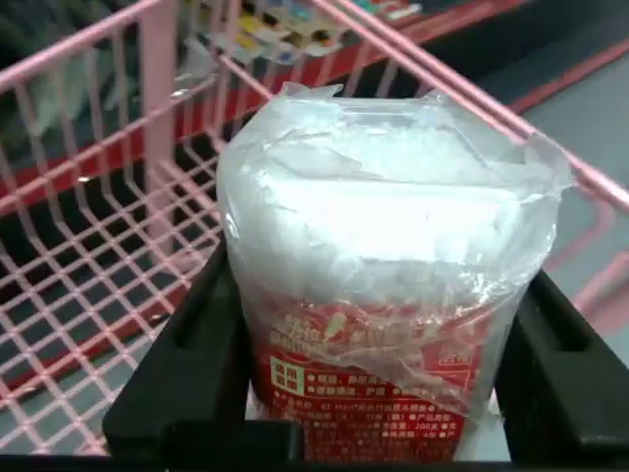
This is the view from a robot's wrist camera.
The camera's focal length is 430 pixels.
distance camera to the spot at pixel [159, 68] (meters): 0.415
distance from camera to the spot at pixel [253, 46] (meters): 0.655
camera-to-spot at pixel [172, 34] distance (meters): 0.401
